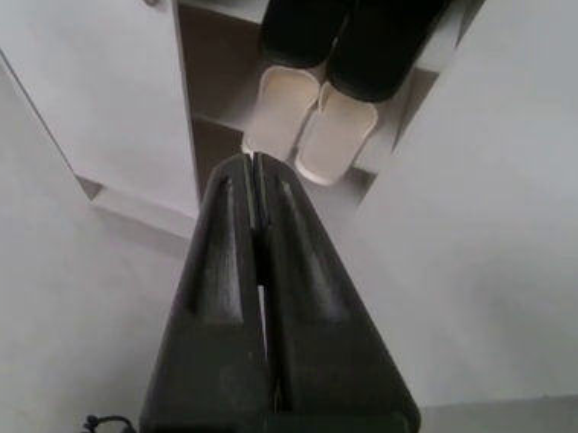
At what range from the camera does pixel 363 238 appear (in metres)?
0.77

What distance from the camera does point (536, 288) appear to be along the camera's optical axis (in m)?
0.46

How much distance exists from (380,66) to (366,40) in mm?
34

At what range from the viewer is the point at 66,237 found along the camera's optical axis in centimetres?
107.8

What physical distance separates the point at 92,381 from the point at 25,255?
12.58 inches

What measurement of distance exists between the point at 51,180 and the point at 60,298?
28.0cm

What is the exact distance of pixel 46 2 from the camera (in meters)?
0.50

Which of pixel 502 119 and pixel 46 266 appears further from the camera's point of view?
pixel 46 266

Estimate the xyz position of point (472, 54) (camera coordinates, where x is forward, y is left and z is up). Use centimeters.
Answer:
(43.0, -14.6, 13.3)

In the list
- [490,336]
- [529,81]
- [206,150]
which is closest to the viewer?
[529,81]

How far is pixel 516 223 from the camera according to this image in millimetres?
452

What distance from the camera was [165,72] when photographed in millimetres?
563

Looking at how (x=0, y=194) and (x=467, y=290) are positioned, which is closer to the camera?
(x=467, y=290)

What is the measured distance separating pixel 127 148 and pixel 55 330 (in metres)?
0.49

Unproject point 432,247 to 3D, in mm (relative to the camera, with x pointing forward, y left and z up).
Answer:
(595, -157, -34)

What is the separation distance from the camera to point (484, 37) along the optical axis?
411 mm

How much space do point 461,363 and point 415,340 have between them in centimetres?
10.0

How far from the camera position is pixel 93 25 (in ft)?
1.70

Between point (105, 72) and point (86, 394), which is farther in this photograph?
point (86, 394)

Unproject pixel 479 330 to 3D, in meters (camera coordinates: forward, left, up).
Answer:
(0.562, -0.194, -0.117)

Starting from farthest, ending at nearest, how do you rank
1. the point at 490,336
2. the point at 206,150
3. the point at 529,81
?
the point at 206,150, the point at 490,336, the point at 529,81

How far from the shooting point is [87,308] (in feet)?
3.41

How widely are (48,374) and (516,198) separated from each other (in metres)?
0.94
